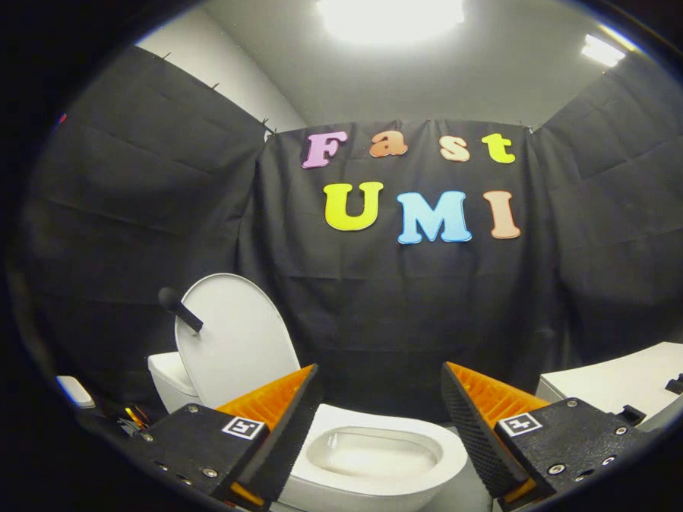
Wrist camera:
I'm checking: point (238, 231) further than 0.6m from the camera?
Yep.

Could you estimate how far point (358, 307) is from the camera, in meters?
It's about 1.145m away.

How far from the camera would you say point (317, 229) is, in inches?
About 49.5in.

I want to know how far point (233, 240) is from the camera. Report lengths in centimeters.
That's 129.5cm.

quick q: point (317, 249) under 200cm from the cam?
Yep.

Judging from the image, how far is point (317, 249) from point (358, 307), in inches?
I'd say 14.9in.

